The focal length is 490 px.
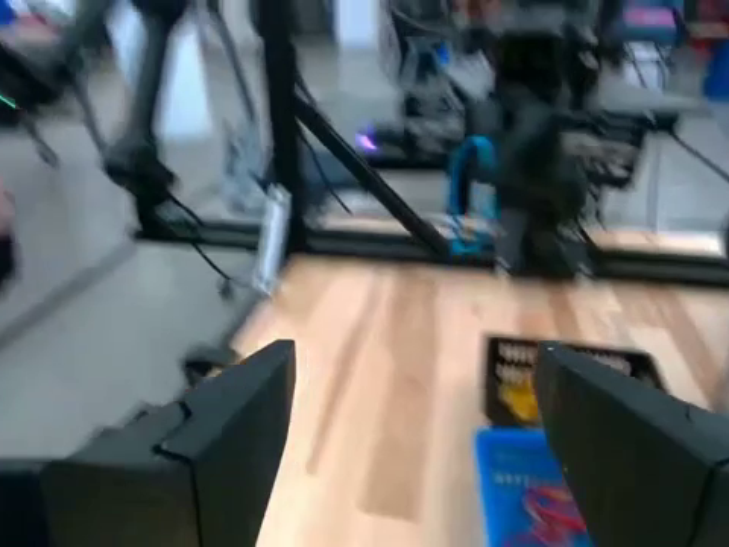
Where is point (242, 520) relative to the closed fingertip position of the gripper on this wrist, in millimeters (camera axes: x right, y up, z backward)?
(-30, -20, 32)

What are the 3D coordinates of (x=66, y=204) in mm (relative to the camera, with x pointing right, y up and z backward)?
(-1945, 450, -3207)

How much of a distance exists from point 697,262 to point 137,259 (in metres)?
2.488

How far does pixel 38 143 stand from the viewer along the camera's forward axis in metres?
4.194

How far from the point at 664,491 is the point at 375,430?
1.336ft

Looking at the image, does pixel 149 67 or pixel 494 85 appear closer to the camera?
pixel 494 85

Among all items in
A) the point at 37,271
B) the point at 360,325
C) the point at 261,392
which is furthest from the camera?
the point at 37,271

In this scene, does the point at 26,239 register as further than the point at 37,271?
Yes

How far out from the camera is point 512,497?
38.5 cm

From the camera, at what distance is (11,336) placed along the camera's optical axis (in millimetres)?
1983

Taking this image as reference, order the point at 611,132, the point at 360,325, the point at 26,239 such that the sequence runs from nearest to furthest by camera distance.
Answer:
the point at 611,132 < the point at 360,325 < the point at 26,239

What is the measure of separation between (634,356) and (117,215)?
3183 mm

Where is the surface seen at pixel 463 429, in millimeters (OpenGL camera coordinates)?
(92, -143, -453)

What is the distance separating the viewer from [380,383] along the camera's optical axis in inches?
20.07

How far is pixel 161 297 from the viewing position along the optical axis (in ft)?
7.301

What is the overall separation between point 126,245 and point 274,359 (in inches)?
113.78

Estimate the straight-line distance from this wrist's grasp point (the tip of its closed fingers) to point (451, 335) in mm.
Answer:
481

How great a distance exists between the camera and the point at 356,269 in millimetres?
718

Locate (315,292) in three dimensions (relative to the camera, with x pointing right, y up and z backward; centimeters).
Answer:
(-6.6, -2.6, -66.4)

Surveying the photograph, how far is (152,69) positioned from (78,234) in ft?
8.191

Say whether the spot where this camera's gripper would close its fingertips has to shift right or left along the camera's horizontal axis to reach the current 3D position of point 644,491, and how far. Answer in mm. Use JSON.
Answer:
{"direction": "right", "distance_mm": 28}

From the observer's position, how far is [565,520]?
1.178 feet

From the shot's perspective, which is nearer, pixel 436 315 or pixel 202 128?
pixel 436 315

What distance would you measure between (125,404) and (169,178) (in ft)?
3.798

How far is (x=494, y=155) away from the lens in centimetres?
33.5

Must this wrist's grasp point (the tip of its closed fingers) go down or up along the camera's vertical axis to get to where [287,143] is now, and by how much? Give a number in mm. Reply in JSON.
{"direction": "up", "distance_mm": 195}

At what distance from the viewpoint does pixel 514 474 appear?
38.7 cm
